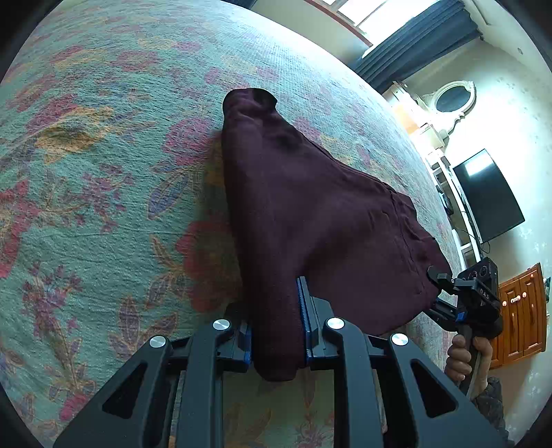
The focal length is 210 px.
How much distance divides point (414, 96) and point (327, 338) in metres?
3.64

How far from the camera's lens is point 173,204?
0.13m

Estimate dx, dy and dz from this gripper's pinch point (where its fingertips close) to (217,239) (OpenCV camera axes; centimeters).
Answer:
(-4.1, -2.9, 1.0)

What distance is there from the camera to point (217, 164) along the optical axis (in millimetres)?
164

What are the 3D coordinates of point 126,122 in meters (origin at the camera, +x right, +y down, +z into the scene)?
(-0.130, -0.093, 0.129)

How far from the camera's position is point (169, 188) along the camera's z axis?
134mm

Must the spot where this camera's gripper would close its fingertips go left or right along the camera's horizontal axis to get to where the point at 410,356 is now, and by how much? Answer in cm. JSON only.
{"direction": "right", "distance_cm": 4.5}

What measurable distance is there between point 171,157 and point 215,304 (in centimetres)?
11.5

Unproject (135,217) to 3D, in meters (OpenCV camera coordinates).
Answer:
(-0.091, -0.008, 0.113)

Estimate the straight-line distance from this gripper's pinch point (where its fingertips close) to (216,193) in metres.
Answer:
0.08

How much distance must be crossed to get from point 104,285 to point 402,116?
3.06 m

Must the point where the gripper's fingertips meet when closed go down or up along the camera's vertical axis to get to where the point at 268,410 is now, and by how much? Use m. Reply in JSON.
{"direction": "down", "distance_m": 0.091}

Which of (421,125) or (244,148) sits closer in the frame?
(244,148)

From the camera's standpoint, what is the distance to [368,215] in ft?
0.67

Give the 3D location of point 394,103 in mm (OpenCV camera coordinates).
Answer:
(1647, -1798, 2239)

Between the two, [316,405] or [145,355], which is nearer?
[145,355]

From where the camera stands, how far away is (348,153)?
0.995 feet

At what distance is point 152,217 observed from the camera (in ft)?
0.39

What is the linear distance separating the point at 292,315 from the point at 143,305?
0.08 meters

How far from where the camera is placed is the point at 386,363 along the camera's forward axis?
0.188ft

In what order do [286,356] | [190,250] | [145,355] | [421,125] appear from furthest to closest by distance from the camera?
[421,125]
[190,250]
[286,356]
[145,355]

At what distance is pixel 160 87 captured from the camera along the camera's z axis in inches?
6.38

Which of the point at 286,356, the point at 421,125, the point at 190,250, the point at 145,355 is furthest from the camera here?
the point at 421,125

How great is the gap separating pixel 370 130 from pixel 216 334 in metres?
0.56

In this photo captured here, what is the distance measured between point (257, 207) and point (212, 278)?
0.183ft

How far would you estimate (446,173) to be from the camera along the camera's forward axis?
1.62m

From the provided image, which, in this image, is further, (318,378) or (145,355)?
(318,378)
